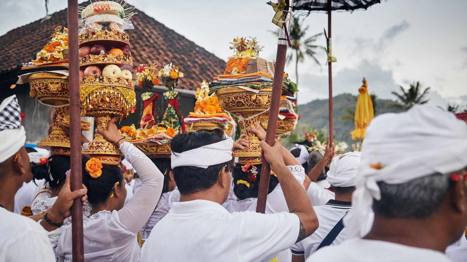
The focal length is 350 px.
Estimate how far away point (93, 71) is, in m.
2.895
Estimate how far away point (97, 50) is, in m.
2.949
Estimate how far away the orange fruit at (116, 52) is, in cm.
298.8
